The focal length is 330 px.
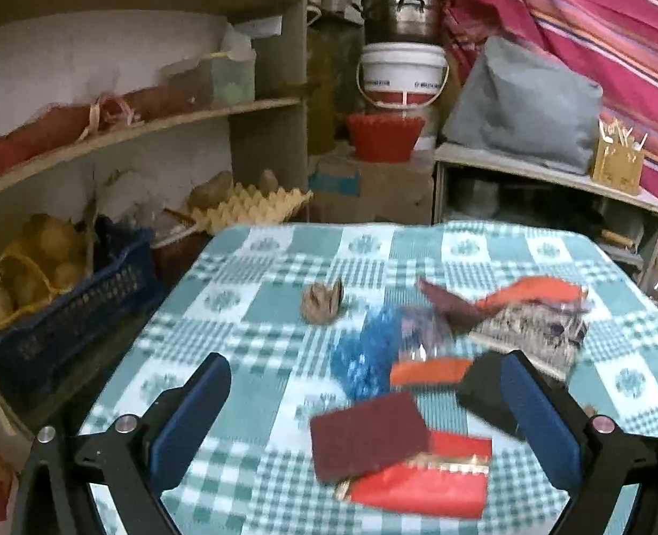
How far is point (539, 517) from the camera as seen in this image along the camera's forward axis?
145 millimetres

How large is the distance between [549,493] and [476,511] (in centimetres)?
7.0

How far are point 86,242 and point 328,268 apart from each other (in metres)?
0.474

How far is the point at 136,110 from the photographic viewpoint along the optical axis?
44.9cm

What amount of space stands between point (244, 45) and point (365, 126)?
1.340 ft

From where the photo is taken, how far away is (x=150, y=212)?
577mm

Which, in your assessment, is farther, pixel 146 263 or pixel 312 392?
pixel 146 263

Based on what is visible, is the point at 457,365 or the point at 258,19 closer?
the point at 457,365

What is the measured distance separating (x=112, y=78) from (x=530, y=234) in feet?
2.886

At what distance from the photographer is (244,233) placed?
1.845 ft

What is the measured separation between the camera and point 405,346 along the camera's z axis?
278 millimetres

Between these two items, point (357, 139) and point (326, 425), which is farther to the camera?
point (357, 139)

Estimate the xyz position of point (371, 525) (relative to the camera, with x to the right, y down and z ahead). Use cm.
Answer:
(2.3, 17.2, 16.9)

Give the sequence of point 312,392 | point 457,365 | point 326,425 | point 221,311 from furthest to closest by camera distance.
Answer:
1. point 221,311
2. point 312,392
3. point 457,365
4. point 326,425

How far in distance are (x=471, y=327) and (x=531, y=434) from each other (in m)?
0.245

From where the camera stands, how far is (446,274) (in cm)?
43.1

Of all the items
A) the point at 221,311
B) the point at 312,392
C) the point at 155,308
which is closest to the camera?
the point at 312,392

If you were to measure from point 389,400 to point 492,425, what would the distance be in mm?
91

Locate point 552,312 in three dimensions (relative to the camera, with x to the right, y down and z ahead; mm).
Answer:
(219, 46, 269)

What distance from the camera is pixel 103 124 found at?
1.344ft

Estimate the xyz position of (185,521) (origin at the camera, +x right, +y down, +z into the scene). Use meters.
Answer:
(-0.109, 0.179, 0.167)

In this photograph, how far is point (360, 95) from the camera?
3.363 ft

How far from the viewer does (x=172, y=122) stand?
45.5 cm
